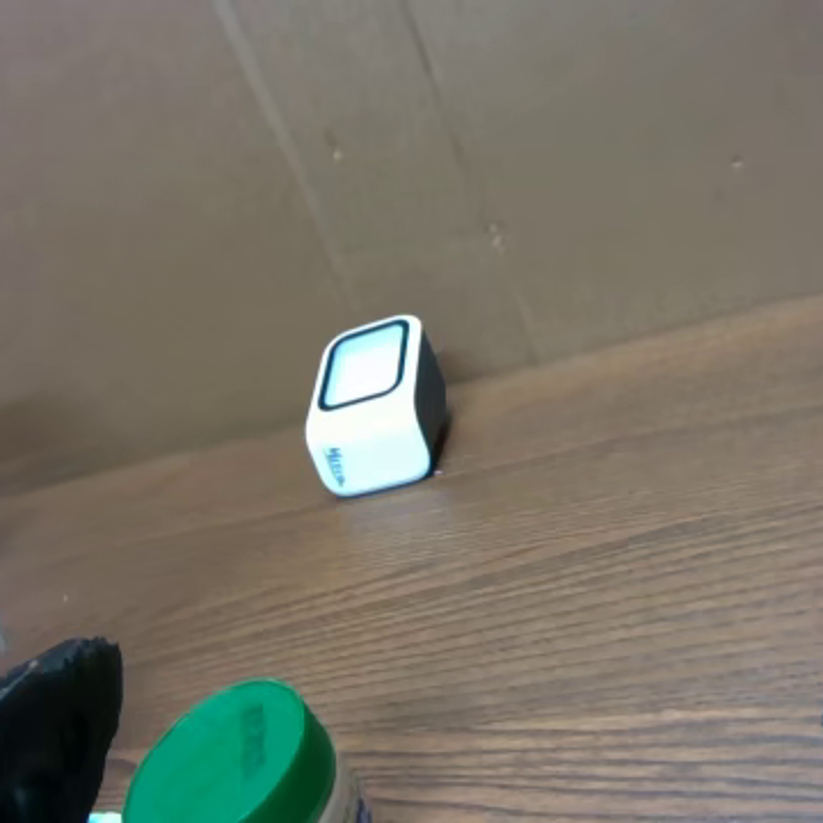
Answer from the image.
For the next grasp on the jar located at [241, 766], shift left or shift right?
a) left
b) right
a)
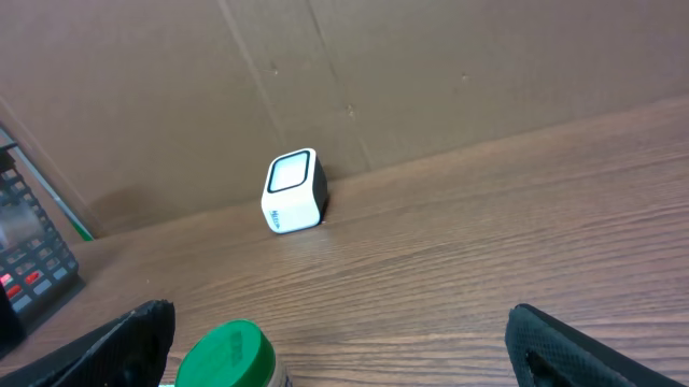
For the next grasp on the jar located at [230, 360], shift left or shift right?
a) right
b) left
b)
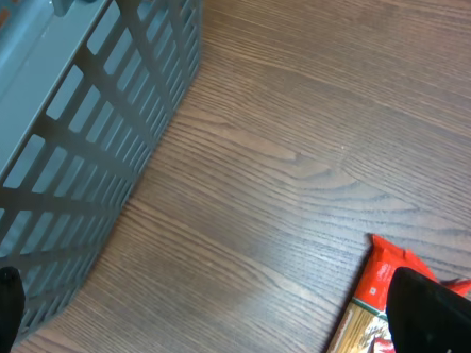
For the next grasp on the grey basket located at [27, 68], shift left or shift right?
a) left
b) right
a)
